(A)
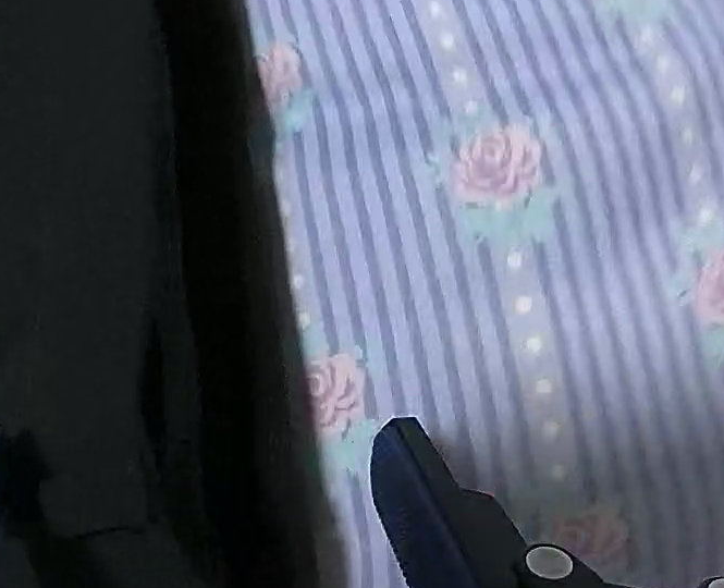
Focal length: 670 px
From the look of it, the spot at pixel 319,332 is 14.6 cm from the camera.
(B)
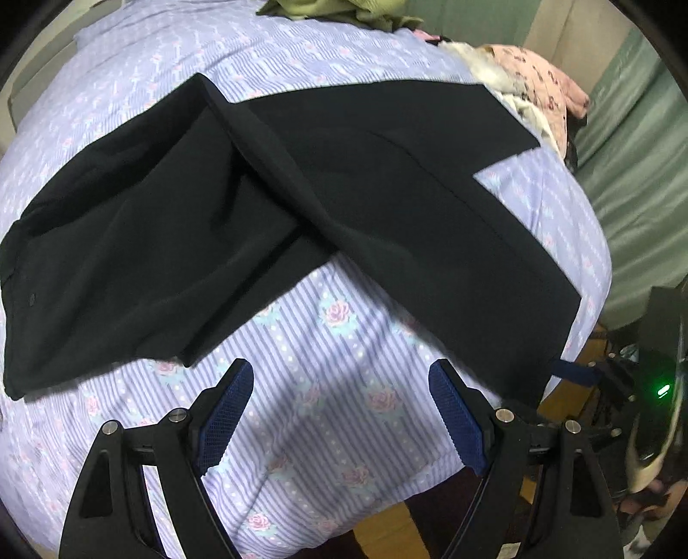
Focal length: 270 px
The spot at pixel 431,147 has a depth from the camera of 27.7 cm.
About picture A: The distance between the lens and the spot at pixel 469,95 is 15.3 cm.
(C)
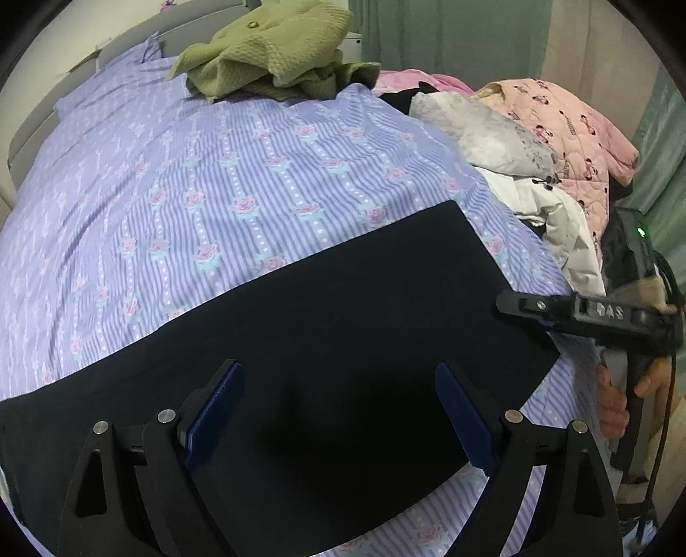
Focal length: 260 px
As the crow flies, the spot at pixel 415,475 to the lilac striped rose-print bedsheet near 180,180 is 38.5 cm.
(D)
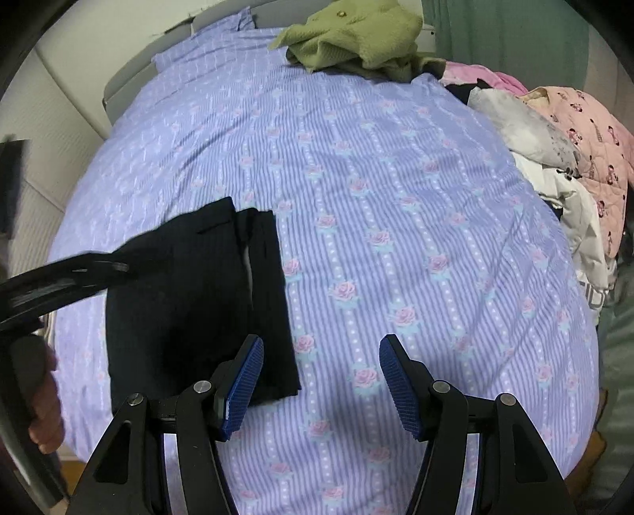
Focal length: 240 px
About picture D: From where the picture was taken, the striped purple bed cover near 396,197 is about 27.2 cm away.
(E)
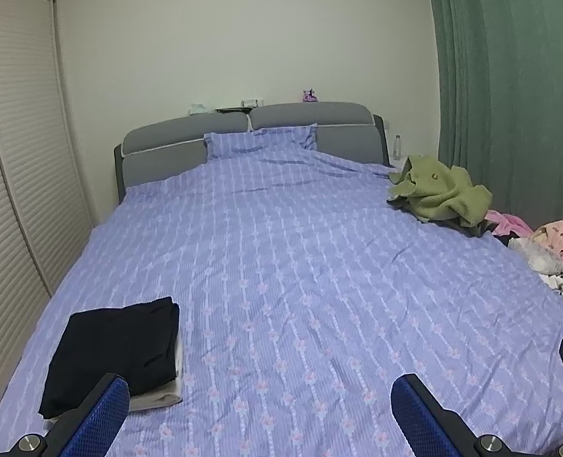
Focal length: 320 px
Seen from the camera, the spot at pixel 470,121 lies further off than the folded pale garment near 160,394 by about 136.7 cm.
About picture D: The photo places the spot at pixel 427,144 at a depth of 29.2 cm.
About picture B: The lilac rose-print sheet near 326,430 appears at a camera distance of 18.7 cm.
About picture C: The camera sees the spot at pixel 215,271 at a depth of 21.1 cm.
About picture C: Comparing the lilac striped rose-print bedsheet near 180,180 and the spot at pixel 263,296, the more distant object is the lilac striped rose-print bedsheet near 180,180.
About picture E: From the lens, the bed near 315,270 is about 91.1 cm away.
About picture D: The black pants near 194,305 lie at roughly 24.6 cm from the camera.
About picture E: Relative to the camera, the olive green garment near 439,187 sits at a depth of 124.0 cm.
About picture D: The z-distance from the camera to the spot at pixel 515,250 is 22.1 cm.
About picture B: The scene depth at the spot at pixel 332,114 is 26.3 cm.
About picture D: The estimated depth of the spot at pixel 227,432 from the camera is 6.1 cm.
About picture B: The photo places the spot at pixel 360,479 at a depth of 17.5 cm.
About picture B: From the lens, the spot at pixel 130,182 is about 20.4 cm away.
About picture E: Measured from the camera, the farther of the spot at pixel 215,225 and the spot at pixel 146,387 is the spot at pixel 215,225.
